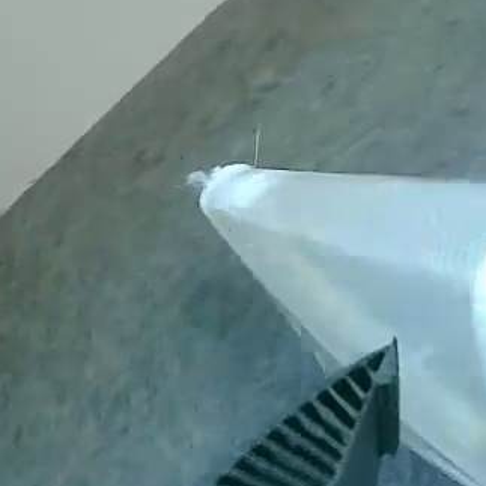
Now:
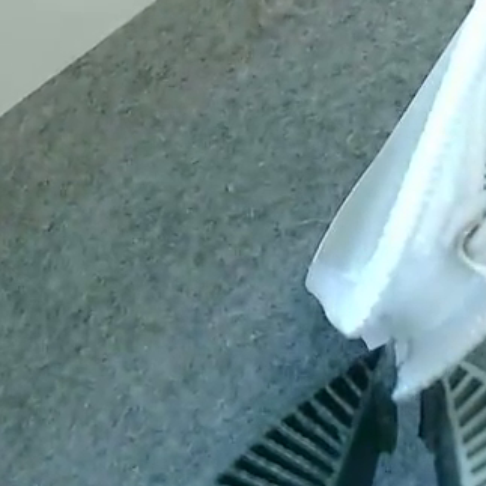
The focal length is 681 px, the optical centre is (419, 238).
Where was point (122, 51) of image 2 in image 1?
[117, 135]
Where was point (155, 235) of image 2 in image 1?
[178, 314]
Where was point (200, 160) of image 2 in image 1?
[209, 237]
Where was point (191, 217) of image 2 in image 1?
[210, 293]
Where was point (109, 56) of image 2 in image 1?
[104, 140]
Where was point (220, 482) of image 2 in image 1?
on the gripper
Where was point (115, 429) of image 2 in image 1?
out of view
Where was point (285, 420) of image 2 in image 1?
on the gripper
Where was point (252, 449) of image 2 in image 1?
on the gripper
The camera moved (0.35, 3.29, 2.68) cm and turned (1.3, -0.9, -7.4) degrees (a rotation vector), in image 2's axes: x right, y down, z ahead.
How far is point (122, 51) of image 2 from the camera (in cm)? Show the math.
Match in image 1: (117, 135)
Lens distortion: small
Corrected for the turn = (117, 135) rotated by (-1.3, 0.9, 7.4) degrees = (145, 114)
Disparity in y = 114 - 51 = 63 px
Pixels from centre = 114 - 238 = -124 px
Depth = (focal length * move down - pixels from centre * move ahead) / disparity = (681 * 3.29 - (-124) * 2.68) / 63 = (2240.49 - (-332.32)) / 63 = 2572.81 / 63 = 40.8 cm
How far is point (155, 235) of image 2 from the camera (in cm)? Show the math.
Match in image 1: (178, 314)
Lens distortion: small
Corrected for the turn = (178, 314) rotated by (-1.3, 0.9, 7.4) degrees = (181, 298)
Disparity in y = 298 - 235 = 63 px
Pixels from centre = 298 - 238 = 60 px
Depth = (focal length * move down - pixels from centre * move ahead) / disparity = (681 * 3.29 - 60 * 2.68) / 63 = (2240.49 - 160.8) / 63 = 2079.69 / 63 = 33.0 cm
